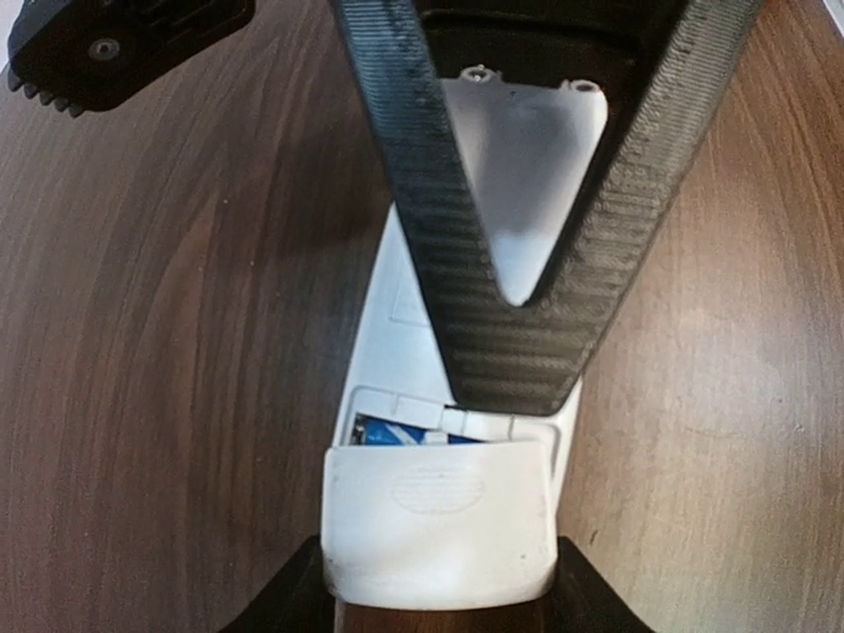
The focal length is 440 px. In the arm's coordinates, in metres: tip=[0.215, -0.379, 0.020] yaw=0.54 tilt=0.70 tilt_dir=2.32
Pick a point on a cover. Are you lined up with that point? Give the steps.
Cover: at (435, 521)
Where the gripper would land, going straight down: (437, 559)
Gap right in the picture ≈ 0.002 m
Gap up in the picture ≈ 0.011 m
Picture right, in the arm's axes = (cos(yaw), sin(yaw)) = (cos(0.54), sin(0.54)) = (0.858, 0.514)
Picture up, in the arm's axes = (-sin(yaw), cos(yaw)) = (-0.514, 0.858)
Move = gap right × picture right + gap up × picture up = 0.002 × (0.858, 0.514) + 0.011 × (-0.514, 0.858) = (-0.004, 0.010) m
New position = tip + move = (0.215, -0.379) + (-0.004, 0.010) = (0.211, -0.369) m
Length of the move = √((-0.004)² + 0.010²) = 0.011 m
Lined up (within 0.02 m)? 0.011 < 0.02, so yes
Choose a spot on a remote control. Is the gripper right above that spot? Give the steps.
Remote control: at (397, 318)
Where the gripper would land, going straight down: (437, 559)
Gap right in the picture ≈ -0.007 m
Gap up in the picture ≈ 0.056 m
Picture right, in the arm's axes = (cos(yaw), sin(yaw)) = (cos(0.54), sin(0.54)) = (0.858, 0.514)
Picture up, in the arm's axes = (-sin(yaw), cos(yaw)) = (-0.514, 0.858)
Move = gap right × picture right + gap up × picture up = -0.007 × (0.858, 0.514) + 0.056 × (-0.514, 0.858) = (-0.035, 0.044) m
New position = tip + move = (0.215, -0.379) + (-0.035, 0.044) = (0.180, -0.335) m
Length of the move = √((-0.035)² + 0.044²) = 0.056 m
Lined up (within 0.02 m)? 0.056 ≥ 0.02, so no
